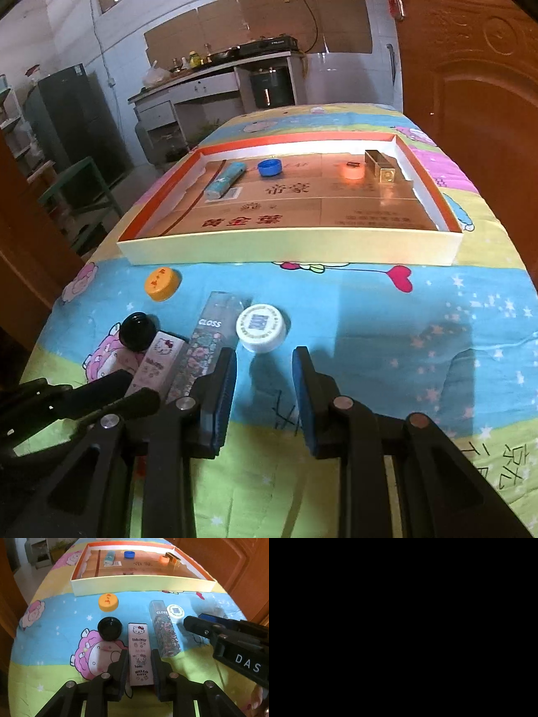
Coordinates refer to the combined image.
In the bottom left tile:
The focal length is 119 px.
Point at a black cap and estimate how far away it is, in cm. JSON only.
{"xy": [109, 628], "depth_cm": 14.2}
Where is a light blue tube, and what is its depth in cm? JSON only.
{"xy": [109, 558], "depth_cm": 25.1}
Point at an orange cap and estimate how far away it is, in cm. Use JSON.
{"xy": [165, 559], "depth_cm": 29.8}
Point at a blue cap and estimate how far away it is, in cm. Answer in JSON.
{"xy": [129, 554], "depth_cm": 27.8}
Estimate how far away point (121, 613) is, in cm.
16.7
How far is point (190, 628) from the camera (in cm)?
13.5
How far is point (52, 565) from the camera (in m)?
1.219
